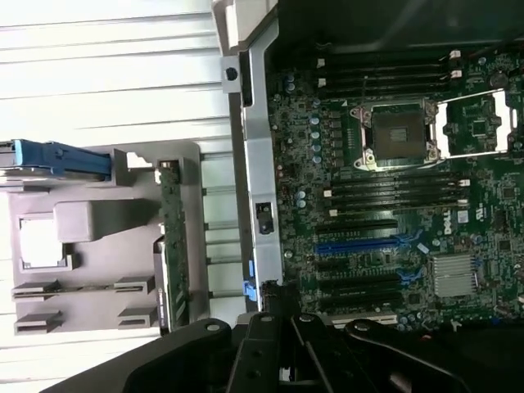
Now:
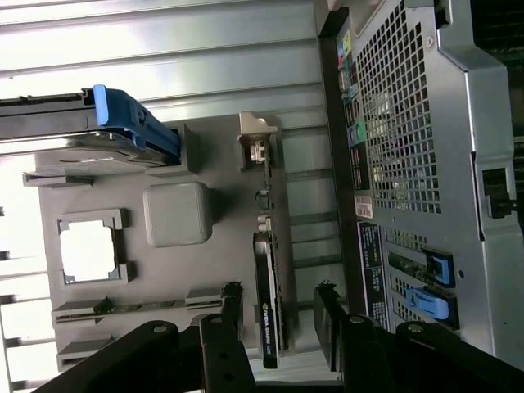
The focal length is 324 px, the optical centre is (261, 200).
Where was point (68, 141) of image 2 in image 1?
[5, 171]
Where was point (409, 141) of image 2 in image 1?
hidden
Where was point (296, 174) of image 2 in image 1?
[214, 189]
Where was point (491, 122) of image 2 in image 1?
[261, 172]
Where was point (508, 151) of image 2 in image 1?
[272, 191]
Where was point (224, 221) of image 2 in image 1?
[151, 224]
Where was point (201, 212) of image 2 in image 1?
[88, 221]
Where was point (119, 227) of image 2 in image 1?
hidden
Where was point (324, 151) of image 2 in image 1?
[233, 171]
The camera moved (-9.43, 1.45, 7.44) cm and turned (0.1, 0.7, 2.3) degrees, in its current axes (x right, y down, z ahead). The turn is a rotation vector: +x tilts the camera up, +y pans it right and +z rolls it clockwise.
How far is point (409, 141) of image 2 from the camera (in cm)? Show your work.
Same point in image 1: hidden, so can't triangulate
Depth by eye ≈ 17.6 cm
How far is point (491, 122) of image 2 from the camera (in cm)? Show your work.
Same point in image 1: (261, 172)
Lens distortion: small
Corrected for the turn = (261, 172) rotated by (-0.1, -0.7, -2.3) degrees = (256, 173)
Disparity in x = 256 - 491 = -235 px
Pixels from centre = 256 - 261 = -5 px
Depth = (focal length * move right - pixels from centre * move ahead) / disparity = (324 * (-9.43) - (-5) * 7.44) / (-235) = (-3055.32 - (-37.2)) / (-235) = -3018.12 / (-235) = 12.8 cm
